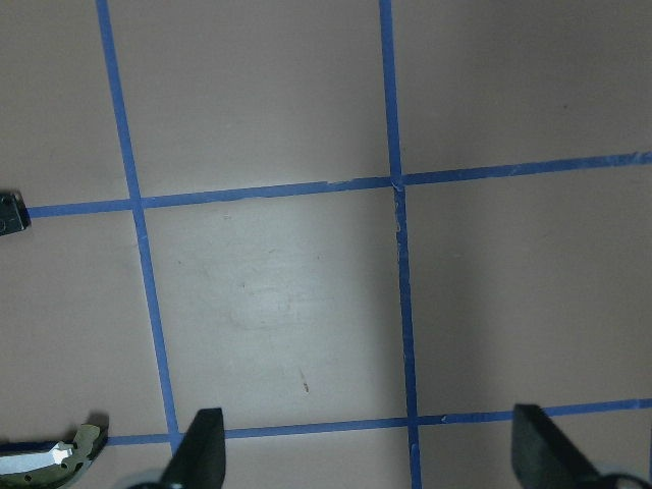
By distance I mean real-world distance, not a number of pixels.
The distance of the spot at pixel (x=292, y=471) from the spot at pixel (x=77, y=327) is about 257 mm.
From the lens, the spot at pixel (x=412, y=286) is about 443 mm away.
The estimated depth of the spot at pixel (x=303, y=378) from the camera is 463 mm.
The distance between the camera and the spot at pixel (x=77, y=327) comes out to 455 mm.
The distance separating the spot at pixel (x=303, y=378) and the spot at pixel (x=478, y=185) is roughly 247 mm.
